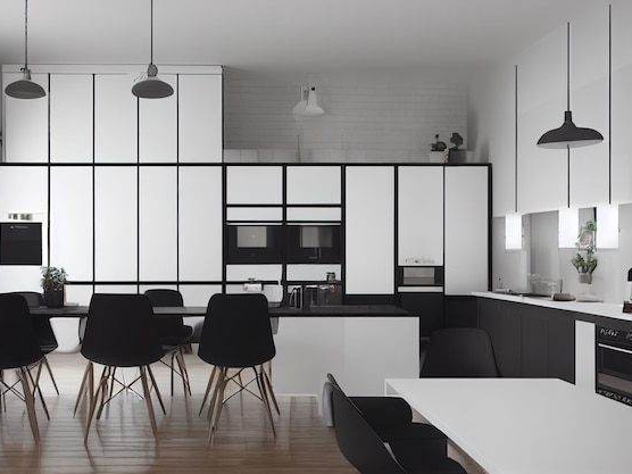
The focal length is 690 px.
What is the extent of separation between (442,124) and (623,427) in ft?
22.1

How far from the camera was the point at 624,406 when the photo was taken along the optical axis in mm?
2550

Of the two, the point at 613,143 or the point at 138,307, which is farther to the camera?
the point at 613,143

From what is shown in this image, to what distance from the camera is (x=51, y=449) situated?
430 cm

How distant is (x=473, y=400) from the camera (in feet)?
8.46

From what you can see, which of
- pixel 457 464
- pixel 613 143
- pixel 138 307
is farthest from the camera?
pixel 613 143

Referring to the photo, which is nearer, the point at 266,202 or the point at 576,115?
the point at 576,115

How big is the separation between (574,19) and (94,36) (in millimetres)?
4450

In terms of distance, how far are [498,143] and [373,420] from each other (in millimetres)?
5236

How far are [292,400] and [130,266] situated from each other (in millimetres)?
2895

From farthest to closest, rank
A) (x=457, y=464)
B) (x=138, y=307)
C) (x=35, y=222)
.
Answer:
(x=35, y=222) → (x=138, y=307) → (x=457, y=464)

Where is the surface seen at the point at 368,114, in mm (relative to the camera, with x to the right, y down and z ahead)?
(659, -1532, 8621)

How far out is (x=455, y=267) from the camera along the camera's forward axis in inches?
308

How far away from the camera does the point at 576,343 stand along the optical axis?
5.07 m

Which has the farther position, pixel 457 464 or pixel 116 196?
pixel 116 196

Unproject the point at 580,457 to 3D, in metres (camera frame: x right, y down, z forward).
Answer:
(0.72, 0.60, 1.89)

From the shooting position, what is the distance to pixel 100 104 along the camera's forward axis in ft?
25.1

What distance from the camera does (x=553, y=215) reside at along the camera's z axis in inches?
262

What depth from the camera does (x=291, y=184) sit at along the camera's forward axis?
25.4ft

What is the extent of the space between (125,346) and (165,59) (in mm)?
4046

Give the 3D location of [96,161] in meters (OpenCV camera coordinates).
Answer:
(-2.45, -0.84, 7.64)

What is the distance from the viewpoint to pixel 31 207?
25.0 feet

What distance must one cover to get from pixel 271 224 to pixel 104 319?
11.4ft
